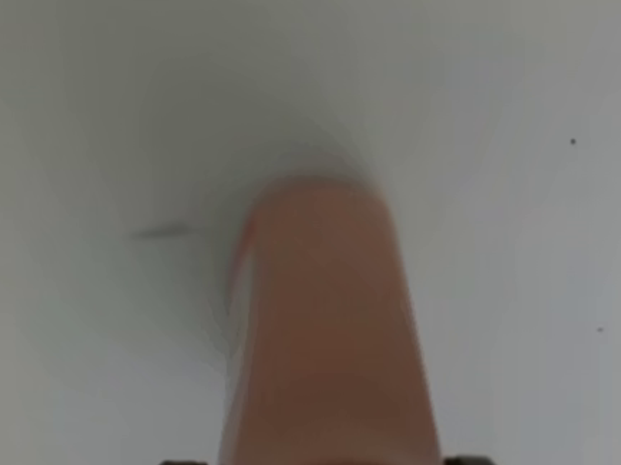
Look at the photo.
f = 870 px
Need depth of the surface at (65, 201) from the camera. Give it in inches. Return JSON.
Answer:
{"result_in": 7}
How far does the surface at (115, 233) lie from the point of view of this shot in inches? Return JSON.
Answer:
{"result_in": 7}
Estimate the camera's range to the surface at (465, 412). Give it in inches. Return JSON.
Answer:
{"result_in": 8}
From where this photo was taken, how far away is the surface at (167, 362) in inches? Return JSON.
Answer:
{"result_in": 7}
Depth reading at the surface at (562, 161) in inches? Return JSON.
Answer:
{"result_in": 7}
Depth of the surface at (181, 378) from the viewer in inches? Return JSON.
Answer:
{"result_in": 8}
